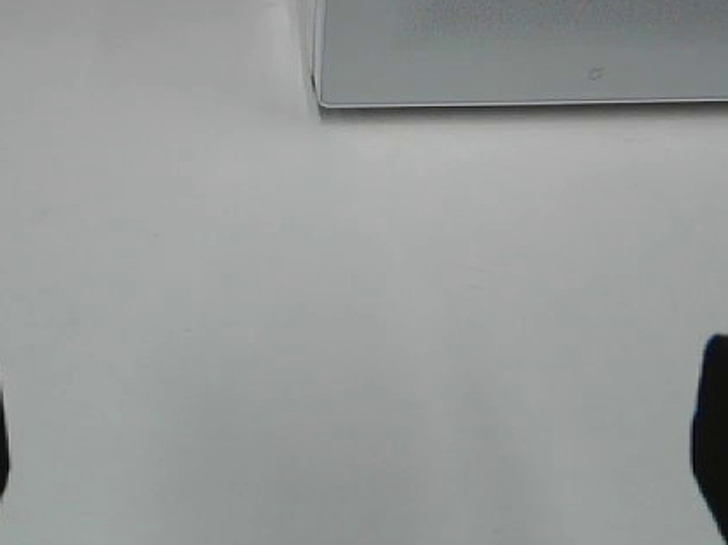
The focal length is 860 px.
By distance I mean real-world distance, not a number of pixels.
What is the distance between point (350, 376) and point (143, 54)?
0.281 metres

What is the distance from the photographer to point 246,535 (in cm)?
37.8

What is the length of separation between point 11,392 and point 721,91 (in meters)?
0.448

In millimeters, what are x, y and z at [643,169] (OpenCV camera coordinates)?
(172, -63, 528)

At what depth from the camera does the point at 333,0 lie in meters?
0.455

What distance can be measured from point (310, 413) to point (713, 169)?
0.297m

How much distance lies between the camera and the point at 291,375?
0.426 m

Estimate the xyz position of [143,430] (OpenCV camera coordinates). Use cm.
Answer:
(-10.1, 7.2, 40.3)

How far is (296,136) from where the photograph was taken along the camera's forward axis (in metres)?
0.528

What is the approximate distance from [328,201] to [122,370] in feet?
0.492

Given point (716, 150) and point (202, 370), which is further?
point (716, 150)

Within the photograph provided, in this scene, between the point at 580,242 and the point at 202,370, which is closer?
the point at 202,370

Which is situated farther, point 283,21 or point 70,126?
point 283,21

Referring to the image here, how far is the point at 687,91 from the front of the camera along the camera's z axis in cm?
54.1

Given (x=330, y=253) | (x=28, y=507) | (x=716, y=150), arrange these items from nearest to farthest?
1. (x=28, y=507)
2. (x=330, y=253)
3. (x=716, y=150)

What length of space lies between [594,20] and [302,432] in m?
0.284

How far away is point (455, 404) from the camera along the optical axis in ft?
1.384

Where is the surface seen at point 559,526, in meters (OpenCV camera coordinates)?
(0.085, 0.109, 0.389)

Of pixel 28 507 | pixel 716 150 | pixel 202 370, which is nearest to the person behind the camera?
pixel 28 507

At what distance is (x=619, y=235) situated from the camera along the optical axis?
1.621 ft

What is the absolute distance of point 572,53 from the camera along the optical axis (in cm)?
50.6

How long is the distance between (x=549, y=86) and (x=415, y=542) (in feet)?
0.937

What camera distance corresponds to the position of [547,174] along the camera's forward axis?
521 millimetres
